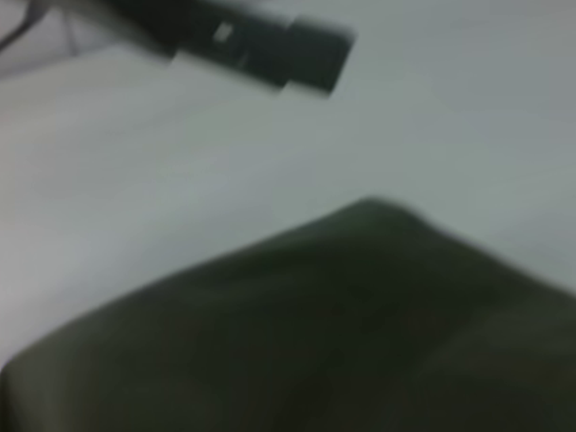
point <498, 144> camera depth:
50 cm
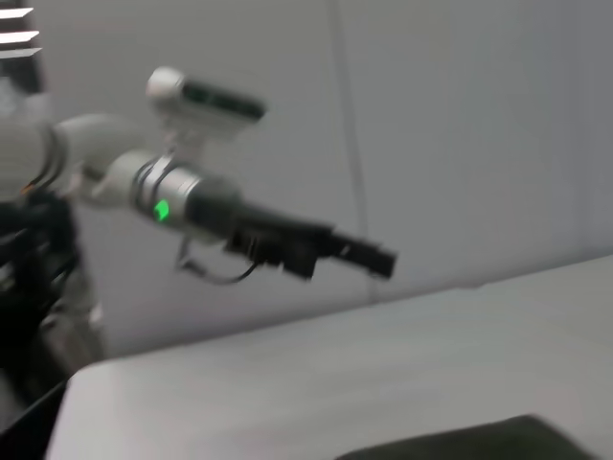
point <268, 103> camera depth:
81 cm
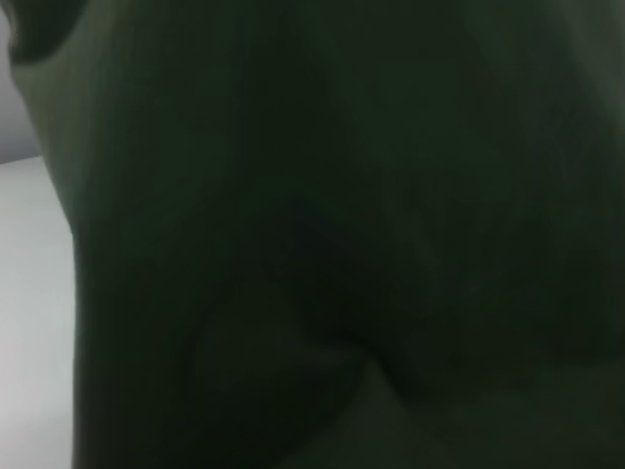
point <1, 77> camera depth:
66 cm
